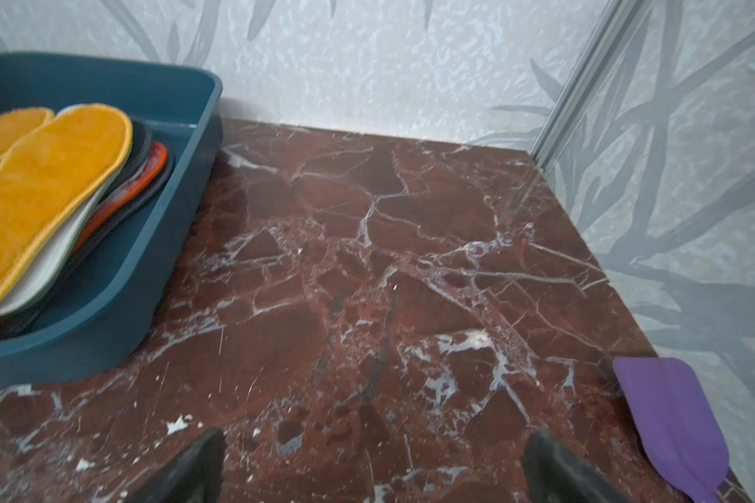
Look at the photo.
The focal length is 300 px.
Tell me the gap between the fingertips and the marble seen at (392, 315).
about 17.8 centimeters
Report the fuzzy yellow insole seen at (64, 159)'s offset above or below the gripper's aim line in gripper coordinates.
up 5.2 centimeters
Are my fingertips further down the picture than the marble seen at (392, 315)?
yes
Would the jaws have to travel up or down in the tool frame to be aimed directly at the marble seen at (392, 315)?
down
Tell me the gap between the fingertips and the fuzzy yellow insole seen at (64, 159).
about 34.0 centimeters
